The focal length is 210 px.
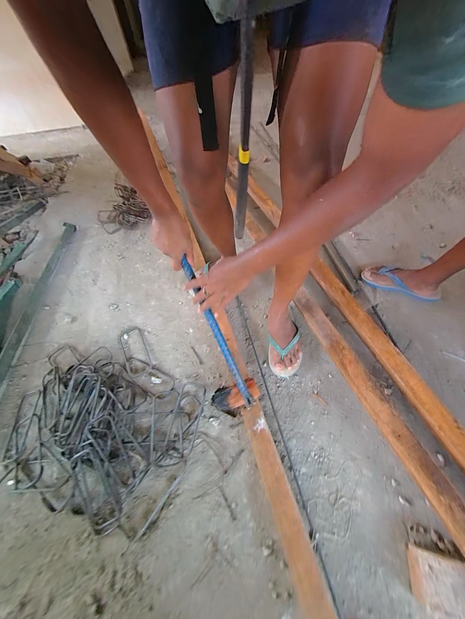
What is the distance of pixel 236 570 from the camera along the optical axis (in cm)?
48.0

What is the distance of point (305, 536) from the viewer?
18.44 inches

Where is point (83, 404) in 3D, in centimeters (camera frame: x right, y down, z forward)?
(-45.6, 29.2, 65.7)

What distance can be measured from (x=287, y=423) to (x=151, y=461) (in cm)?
38.9

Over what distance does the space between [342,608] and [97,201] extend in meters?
1.97

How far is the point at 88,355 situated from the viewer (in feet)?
2.59

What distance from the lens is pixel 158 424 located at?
2.133 feet

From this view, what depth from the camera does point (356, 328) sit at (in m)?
0.70

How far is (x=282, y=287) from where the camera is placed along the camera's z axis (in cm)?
62.6

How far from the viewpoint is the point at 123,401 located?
672mm

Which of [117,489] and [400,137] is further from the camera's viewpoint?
[117,489]

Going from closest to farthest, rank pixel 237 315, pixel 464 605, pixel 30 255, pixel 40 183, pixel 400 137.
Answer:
pixel 400 137, pixel 464 605, pixel 237 315, pixel 30 255, pixel 40 183

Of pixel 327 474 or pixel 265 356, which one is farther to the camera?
pixel 265 356

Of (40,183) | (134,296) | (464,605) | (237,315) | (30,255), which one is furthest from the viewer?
(40,183)

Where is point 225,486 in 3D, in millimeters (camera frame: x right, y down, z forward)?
(-18, 465, 564)

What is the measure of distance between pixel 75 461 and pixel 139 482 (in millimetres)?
192

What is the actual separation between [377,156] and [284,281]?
382 mm

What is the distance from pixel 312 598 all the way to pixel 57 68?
925 mm

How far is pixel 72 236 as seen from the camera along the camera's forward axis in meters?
1.19

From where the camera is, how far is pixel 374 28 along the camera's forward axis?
29.8 centimetres

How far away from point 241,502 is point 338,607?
0.25 m

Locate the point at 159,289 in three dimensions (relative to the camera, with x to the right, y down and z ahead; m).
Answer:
(-0.322, -0.086, 0.946)

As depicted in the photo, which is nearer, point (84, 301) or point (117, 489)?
point (117, 489)
